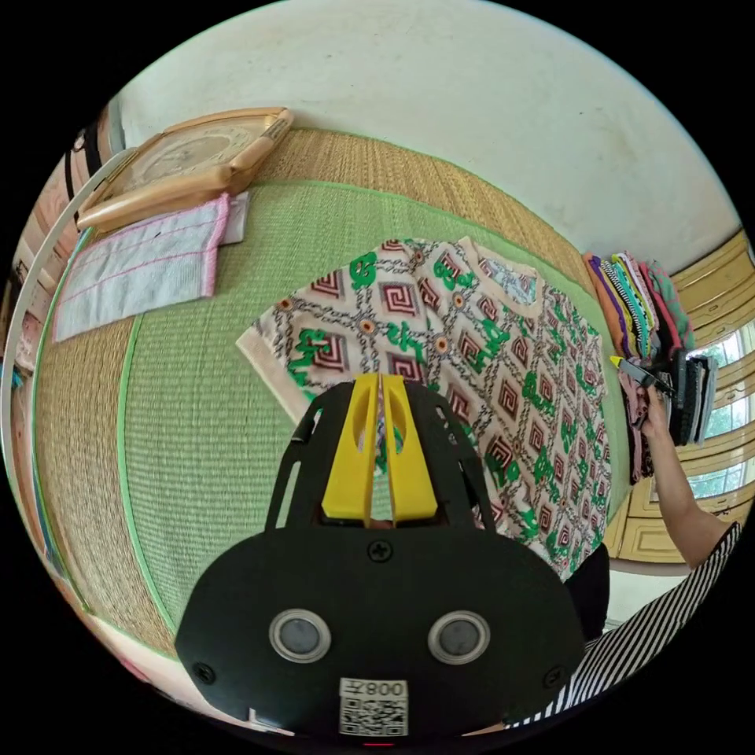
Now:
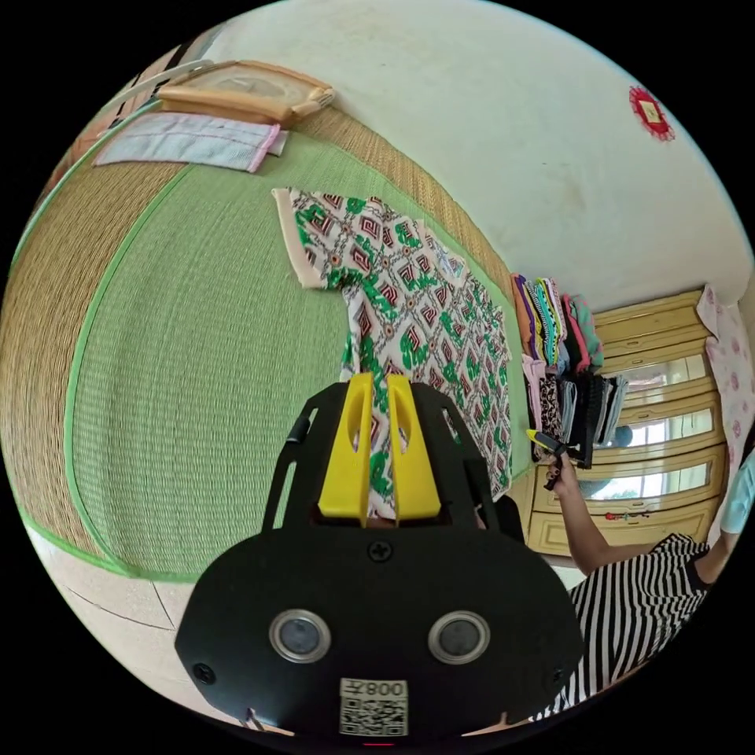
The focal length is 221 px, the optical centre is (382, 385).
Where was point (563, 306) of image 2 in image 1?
[646, 283]
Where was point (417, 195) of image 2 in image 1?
[455, 203]
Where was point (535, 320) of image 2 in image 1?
[624, 313]
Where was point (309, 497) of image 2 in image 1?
on the gripper
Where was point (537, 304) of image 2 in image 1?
[622, 291]
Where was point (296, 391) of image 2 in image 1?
hidden
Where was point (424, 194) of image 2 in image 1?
[462, 198]
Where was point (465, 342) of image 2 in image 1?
[558, 400]
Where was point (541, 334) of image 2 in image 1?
[633, 330]
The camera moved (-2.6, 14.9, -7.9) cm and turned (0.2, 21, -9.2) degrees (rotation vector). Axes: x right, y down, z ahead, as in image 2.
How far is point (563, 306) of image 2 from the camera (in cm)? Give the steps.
Same point in image 1: (646, 283)
Lens distortion: too large to triangulate
Depth by eye: about 91.7 cm
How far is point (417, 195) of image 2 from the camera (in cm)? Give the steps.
Same point in image 1: (455, 203)
Lens distortion: too large to triangulate
Depth by eye: about 41.3 cm
